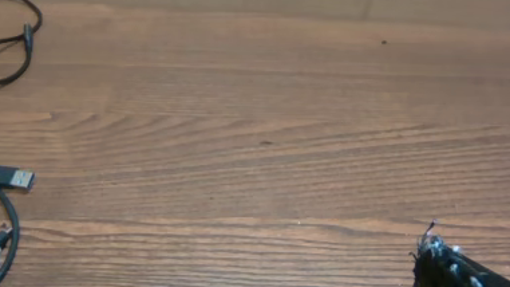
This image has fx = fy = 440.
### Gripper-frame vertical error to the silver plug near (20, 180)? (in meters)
down by 0.116 m

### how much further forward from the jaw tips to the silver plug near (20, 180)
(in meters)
about 0.191 m

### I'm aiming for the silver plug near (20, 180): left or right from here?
left

